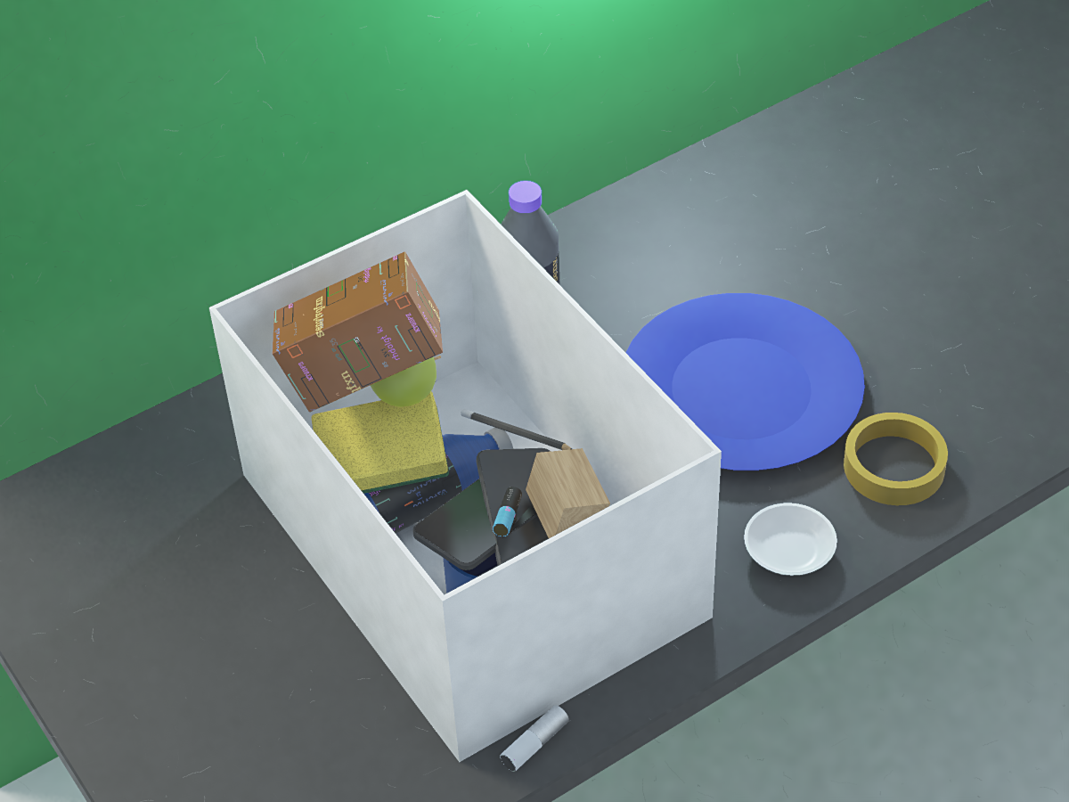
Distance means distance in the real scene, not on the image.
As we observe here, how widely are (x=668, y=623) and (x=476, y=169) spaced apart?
67.7 cm

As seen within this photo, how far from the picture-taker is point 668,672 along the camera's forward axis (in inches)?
69.76

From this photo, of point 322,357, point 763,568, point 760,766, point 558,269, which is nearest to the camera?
point 322,357

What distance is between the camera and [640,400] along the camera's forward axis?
1728 millimetres

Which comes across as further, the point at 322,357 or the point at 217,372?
the point at 217,372

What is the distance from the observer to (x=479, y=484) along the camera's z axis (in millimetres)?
1804

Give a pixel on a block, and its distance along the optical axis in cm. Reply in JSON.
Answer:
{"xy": [564, 489], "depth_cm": 173.0}

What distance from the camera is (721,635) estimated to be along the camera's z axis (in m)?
1.80

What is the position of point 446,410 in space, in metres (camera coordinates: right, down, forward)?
(-0.084, 0.009, 1.980)

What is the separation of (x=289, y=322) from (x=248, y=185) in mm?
357

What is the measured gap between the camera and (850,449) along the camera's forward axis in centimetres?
190.3

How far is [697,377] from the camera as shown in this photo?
1998mm

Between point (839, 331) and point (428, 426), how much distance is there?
44.3cm

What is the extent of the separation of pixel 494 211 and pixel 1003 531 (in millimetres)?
815

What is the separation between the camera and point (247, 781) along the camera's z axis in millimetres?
1712

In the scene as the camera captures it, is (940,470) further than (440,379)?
No

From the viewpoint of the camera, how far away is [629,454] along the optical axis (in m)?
1.80

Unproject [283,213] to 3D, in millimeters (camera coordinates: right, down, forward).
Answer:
(-256, -192, 2125)

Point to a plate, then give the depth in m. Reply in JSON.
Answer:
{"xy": [754, 375], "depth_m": 1.997}
